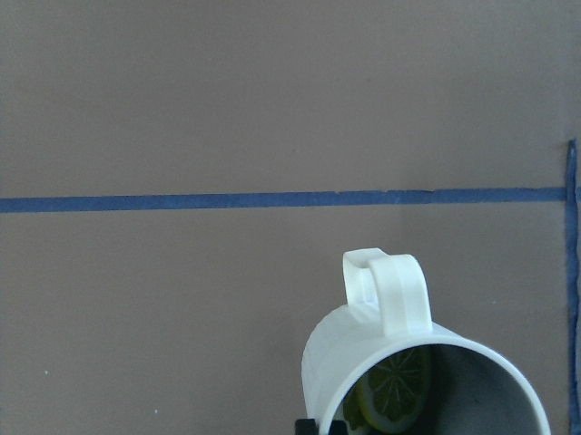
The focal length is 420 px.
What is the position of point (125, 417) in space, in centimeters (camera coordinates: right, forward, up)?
(-11.2, 28.6, -13.4)

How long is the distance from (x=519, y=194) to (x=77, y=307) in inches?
12.49

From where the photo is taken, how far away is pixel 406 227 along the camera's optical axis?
11.67 inches

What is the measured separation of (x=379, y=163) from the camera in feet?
0.972

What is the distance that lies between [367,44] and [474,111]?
89mm

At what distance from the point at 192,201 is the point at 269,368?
0.415 ft

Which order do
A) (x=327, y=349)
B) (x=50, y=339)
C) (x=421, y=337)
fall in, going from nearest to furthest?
(x=421, y=337), (x=327, y=349), (x=50, y=339)

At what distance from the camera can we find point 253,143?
29.3 cm

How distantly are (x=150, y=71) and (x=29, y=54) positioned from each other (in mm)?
83

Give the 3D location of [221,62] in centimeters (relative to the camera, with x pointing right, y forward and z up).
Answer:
(-4.8, 29.3, 10.9)

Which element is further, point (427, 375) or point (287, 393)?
point (287, 393)

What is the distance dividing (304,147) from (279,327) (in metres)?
0.127

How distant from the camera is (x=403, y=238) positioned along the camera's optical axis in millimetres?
296

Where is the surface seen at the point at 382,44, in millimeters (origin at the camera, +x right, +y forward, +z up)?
(65, 298, 124)

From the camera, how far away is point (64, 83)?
288 mm

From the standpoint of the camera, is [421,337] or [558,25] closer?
[421,337]

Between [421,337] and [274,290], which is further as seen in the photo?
[274,290]

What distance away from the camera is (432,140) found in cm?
29.8

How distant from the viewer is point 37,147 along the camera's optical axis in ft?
0.941

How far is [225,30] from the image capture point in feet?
0.963

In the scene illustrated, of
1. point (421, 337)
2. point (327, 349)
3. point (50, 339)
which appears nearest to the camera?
point (421, 337)

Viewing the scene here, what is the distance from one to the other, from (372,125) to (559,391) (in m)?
0.232

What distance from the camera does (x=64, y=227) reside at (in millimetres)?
287
